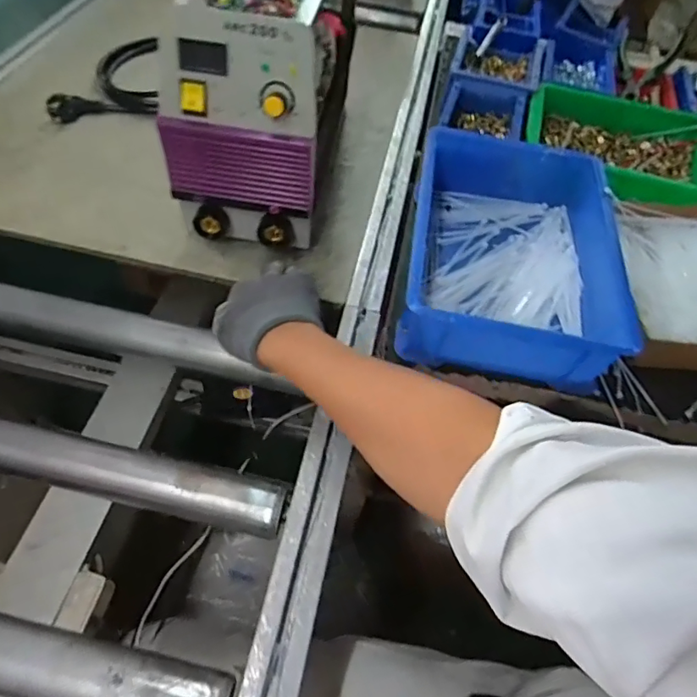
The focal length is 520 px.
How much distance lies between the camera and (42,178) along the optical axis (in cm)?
63.4

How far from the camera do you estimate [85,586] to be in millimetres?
593

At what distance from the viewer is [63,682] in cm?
36.5

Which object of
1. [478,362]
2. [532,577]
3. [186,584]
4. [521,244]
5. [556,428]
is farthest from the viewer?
[186,584]

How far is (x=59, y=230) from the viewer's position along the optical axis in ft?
1.931

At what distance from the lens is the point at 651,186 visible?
2.149 ft

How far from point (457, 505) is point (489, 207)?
1.499 feet

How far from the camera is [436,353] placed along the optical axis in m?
0.498

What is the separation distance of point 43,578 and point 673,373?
2.375 ft

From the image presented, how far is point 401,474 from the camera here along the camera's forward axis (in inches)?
14.64

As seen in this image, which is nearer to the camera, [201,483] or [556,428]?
[556,428]

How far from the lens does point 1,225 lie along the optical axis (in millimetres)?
583

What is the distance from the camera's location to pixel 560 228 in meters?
0.635

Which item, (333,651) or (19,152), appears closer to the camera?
(333,651)

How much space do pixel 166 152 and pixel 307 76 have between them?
158mm

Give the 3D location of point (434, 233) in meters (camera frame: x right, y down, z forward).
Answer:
(0.102, -0.138, 0.616)

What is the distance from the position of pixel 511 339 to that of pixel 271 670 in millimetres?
327

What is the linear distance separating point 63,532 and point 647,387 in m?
0.678

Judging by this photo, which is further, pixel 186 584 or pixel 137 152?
pixel 186 584

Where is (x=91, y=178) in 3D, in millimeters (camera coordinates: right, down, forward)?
(-324, -215, 639)

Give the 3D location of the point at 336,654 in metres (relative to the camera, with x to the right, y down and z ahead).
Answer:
(-0.012, 0.307, 0.522)

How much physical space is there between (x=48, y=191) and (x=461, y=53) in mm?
586

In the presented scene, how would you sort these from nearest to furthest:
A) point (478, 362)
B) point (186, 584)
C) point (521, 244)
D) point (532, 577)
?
1. point (532, 577)
2. point (478, 362)
3. point (521, 244)
4. point (186, 584)
